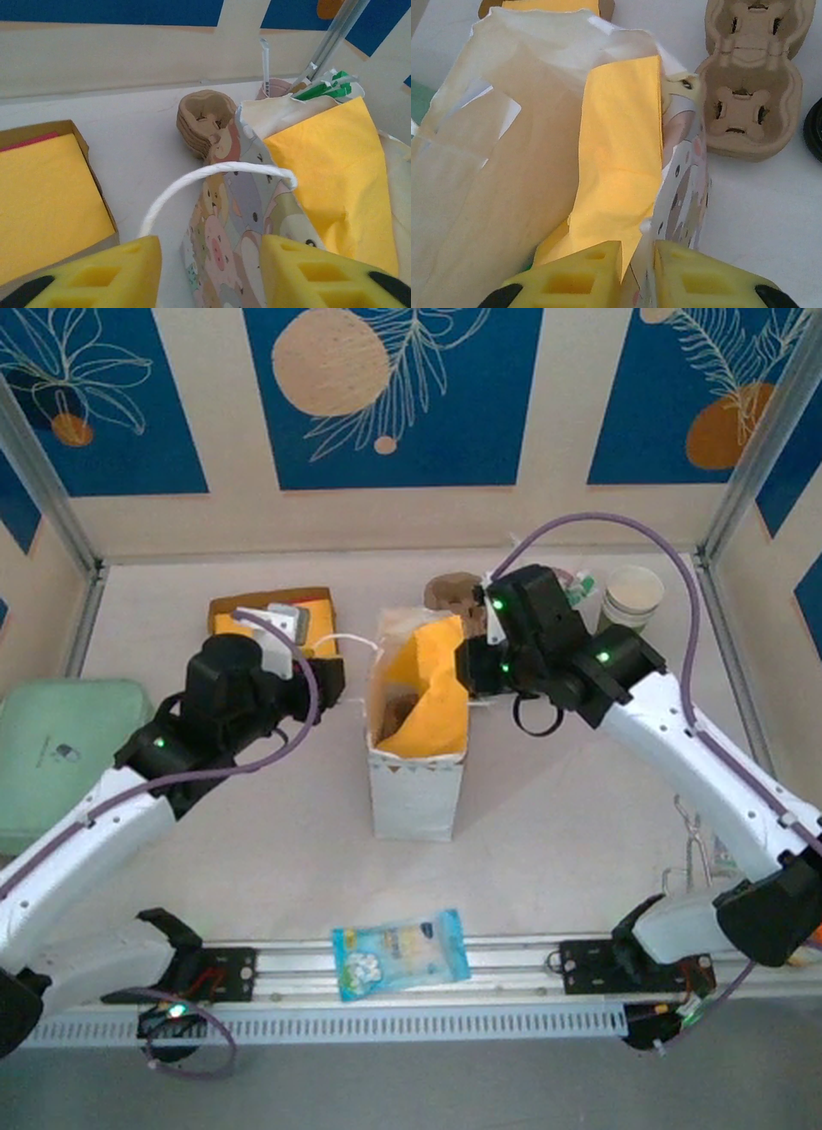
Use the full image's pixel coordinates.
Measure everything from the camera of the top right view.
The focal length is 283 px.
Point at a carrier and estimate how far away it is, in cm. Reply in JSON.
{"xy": [754, 67], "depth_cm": 28.6}
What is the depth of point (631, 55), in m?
0.12
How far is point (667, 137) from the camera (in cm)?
10.4
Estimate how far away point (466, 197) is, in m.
0.17
